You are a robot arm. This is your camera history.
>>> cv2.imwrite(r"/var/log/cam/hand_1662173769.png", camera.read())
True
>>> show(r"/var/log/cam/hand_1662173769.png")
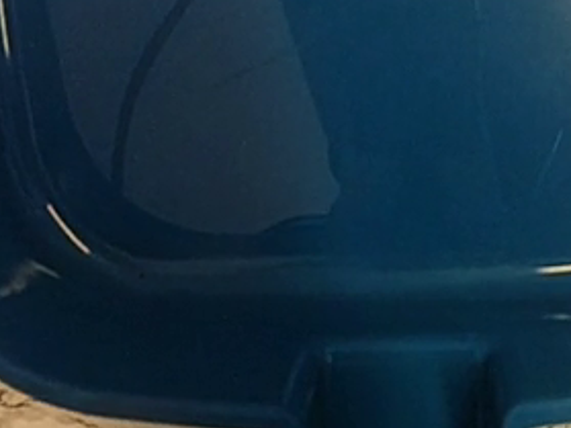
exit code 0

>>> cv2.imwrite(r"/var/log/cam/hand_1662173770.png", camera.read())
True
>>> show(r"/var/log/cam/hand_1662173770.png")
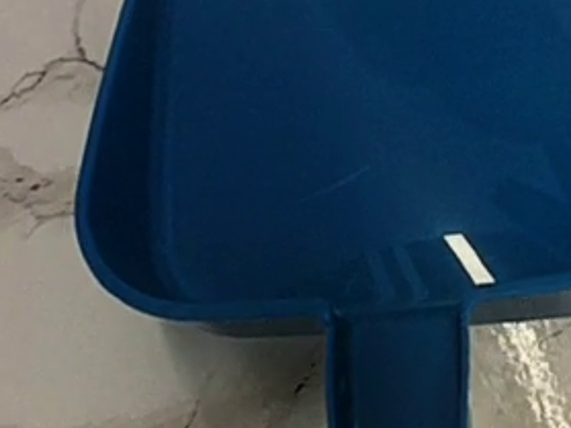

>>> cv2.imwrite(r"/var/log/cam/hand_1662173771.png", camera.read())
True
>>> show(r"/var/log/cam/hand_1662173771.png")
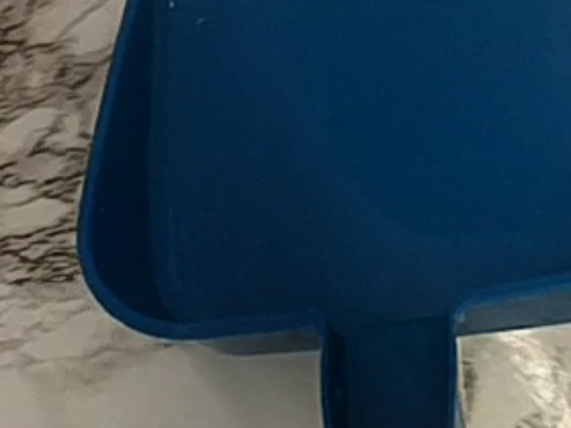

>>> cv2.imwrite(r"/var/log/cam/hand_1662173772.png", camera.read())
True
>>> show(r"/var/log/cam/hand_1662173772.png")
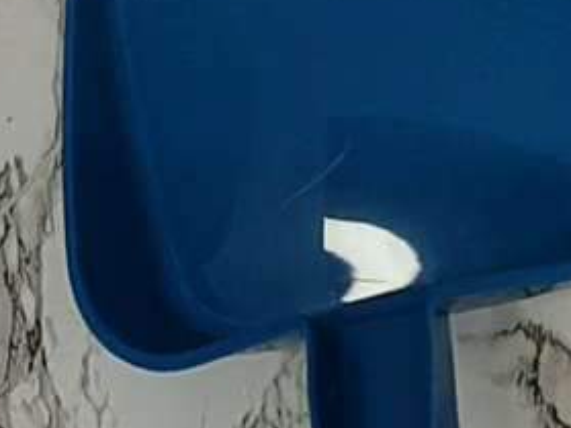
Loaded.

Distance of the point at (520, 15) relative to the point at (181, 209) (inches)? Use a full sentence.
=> The estimated distance from the point at (520, 15) to the point at (181, 209) is 3.1 inches.
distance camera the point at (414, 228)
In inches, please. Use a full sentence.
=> Looking through the camera, the point at (414, 228) is about 5.1 inches away.
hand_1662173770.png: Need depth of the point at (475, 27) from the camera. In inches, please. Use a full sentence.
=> The camera sees the point at (475, 27) at a depth of 5.8 inches.
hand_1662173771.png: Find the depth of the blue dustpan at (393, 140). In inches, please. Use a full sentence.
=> The range from the camera to the blue dustpan at (393, 140) is 5.2 inches.
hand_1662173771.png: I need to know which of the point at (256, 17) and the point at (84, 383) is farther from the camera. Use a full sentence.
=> Of the point at (256, 17) and the point at (84, 383), the one sitting further away is the point at (84, 383).
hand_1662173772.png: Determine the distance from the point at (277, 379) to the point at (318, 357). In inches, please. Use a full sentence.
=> The actual distance between the point at (277, 379) and the point at (318, 357) is close to 2.2 inches.
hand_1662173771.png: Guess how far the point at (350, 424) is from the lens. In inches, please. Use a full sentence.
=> From the look of it, the point at (350, 424) is 3.6 inches from the camera.
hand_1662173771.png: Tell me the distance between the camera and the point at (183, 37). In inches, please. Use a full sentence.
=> The camera is separated from the point at (183, 37) by 5.9 inches.
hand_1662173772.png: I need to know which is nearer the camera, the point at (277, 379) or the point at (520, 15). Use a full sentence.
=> Measured from the camera, the closer of the point at (277, 379) and the point at (520, 15) is the point at (520, 15).
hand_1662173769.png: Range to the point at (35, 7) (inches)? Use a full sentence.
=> In camera coordinates, the point at (35, 7) has a depth of 3.4 inches.
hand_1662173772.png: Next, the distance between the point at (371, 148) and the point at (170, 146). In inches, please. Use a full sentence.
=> A straight line from the point at (371, 148) to the point at (170, 146) would be 1.7 inches long.
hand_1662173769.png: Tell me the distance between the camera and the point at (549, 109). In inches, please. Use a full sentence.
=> The point at (549, 109) has a depth from the camera of 3.0 inches.
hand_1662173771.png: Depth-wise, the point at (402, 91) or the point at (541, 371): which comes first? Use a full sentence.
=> Between the point at (541, 371) and the point at (402, 91), the nearer to the camera turns out to be the point at (402, 91).
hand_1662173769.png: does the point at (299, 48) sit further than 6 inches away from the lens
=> No.
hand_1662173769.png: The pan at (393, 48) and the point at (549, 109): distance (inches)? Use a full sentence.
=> The Euclidean distance from the pan at (393, 48) to the point at (549, 109) measures 0.8 inches.
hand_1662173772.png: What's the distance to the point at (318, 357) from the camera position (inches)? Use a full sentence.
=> From the lens, the point at (318, 357) is about 3.8 inches away.
